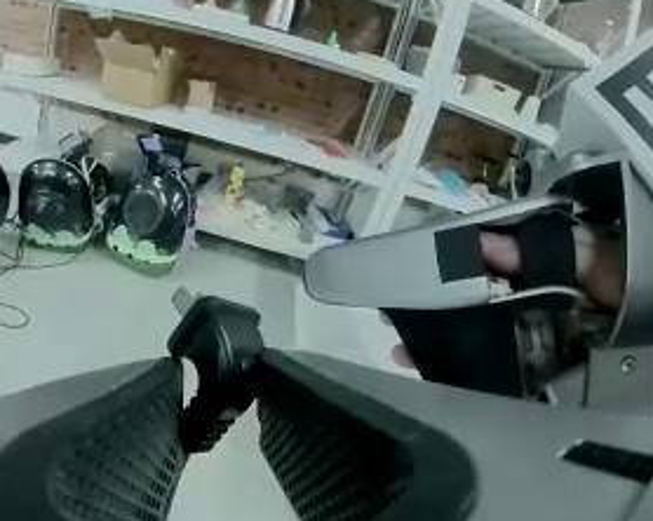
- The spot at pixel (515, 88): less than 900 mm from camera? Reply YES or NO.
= NO
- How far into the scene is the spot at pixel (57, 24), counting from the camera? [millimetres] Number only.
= 1367
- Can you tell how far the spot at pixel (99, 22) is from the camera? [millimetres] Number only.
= 1438
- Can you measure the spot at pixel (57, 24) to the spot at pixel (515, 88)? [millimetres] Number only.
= 2863
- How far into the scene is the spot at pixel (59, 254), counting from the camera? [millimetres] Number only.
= 1146
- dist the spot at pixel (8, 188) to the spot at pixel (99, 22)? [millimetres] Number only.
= 1290
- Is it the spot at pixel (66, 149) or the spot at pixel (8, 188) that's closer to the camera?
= spot at pixel (8, 188)
